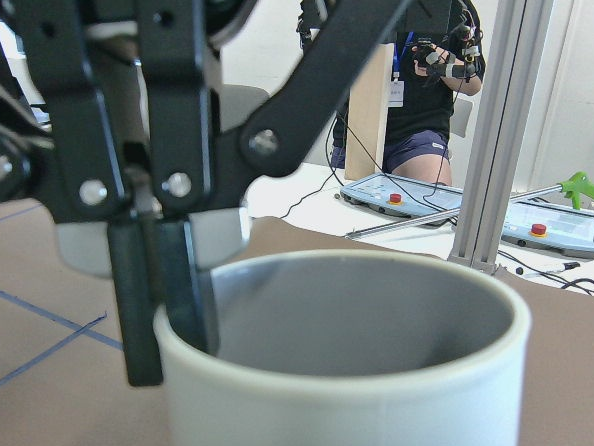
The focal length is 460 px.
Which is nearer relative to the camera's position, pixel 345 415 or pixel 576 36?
pixel 345 415

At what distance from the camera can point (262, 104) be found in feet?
0.319

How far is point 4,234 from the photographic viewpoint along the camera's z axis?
79.5 centimetres

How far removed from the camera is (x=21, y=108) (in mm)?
115

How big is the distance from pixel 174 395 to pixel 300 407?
31 millimetres

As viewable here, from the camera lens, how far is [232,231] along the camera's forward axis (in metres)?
0.105

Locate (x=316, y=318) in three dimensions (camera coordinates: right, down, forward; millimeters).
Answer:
(6, 30, 145)

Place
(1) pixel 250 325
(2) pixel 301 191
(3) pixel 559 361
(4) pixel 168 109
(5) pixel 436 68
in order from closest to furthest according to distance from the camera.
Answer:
1. (4) pixel 168 109
2. (1) pixel 250 325
3. (3) pixel 559 361
4. (2) pixel 301 191
5. (5) pixel 436 68

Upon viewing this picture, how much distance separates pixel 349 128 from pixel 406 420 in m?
1.328

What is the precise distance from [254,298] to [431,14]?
1.225m

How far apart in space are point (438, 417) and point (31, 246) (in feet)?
2.688

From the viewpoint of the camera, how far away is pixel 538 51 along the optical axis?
0.561 m

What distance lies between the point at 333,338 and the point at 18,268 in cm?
69.4

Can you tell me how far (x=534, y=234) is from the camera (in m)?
1.013

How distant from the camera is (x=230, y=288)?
13.3 cm

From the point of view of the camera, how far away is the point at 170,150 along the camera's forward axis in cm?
9.8

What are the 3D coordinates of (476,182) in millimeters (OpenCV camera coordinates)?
(250, -56, 648)

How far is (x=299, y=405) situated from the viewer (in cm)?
7.5

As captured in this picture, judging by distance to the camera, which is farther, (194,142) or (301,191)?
(301,191)

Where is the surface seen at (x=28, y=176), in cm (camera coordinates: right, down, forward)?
(-5.8, -1.0, 9.9)

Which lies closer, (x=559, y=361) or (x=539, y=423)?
(x=539, y=423)

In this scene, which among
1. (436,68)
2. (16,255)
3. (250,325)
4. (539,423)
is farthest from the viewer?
(436,68)

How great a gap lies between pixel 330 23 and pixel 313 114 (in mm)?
18
